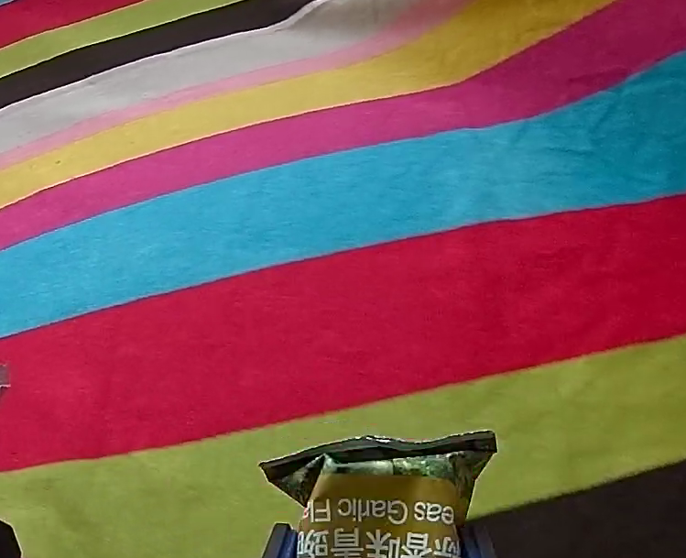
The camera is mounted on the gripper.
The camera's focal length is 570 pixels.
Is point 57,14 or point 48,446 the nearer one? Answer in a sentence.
Point 48,446 is closest.
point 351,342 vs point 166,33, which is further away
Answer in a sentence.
I'd go with point 166,33.
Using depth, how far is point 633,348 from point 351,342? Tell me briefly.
9 centimetres
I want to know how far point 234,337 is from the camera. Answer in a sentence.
It's 19 centimetres away.
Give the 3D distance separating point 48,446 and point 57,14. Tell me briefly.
About 41 centimetres.
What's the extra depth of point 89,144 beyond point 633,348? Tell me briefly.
15 centimetres, approximately.
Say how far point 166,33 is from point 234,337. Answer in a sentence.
They're about 30 centimetres apart.
